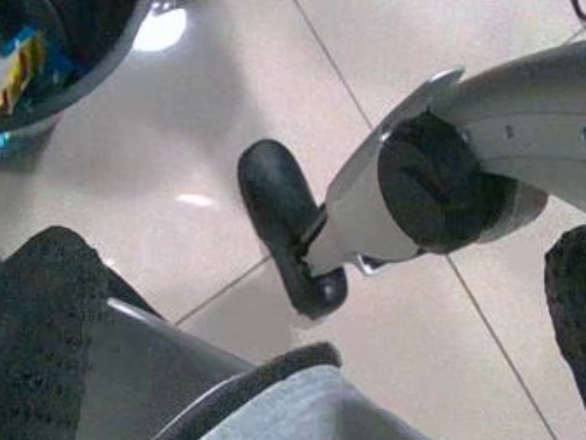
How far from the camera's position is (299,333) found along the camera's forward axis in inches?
28.13

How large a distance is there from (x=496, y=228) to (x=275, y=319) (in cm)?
35.3

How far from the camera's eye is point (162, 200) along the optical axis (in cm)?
66.5

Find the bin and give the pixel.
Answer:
[51, 93]

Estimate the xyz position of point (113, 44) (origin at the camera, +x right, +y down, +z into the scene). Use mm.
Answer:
(-112, -110, 437)

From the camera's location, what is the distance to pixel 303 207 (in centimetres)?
70.1

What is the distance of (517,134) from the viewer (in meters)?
0.342

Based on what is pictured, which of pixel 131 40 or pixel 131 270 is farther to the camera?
pixel 131 270

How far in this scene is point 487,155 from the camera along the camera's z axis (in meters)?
0.367

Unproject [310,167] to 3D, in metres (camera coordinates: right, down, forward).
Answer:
(0.018, -0.053, 0.729)

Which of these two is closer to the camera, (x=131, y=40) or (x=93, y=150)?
(x=131, y=40)

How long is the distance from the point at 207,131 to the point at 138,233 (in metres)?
0.121

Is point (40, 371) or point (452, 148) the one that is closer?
point (40, 371)

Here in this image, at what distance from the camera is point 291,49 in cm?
72.5

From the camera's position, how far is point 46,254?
0.290ft

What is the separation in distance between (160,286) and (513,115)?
40.9 centimetres

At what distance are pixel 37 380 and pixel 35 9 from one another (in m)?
0.592

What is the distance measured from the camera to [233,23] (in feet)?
2.295
